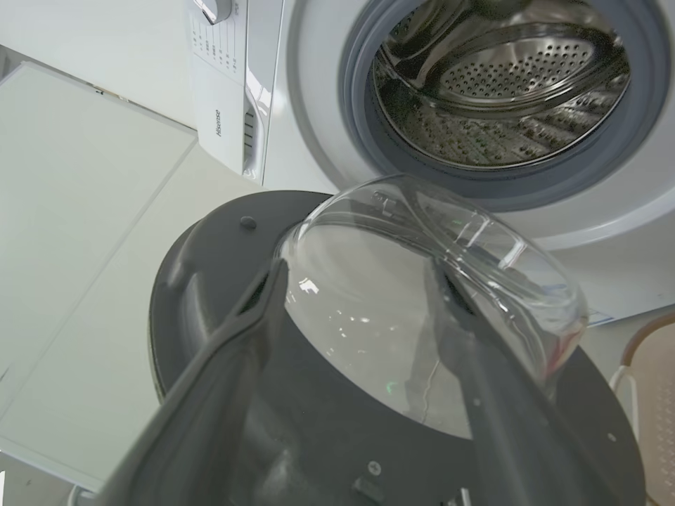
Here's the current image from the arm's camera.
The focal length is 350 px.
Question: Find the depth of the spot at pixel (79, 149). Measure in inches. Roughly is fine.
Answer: Its depth is about 49 inches.

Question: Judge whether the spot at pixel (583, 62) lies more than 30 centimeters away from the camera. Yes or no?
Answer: yes

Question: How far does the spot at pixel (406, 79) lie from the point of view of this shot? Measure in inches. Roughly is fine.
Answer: Its depth is about 31 inches.

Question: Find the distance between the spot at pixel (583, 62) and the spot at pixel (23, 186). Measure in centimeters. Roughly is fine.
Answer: Roughly 158 centimeters.

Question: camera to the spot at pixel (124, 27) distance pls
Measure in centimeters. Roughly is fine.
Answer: Roughly 108 centimeters.

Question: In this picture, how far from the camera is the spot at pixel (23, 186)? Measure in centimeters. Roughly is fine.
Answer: 114 centimeters.

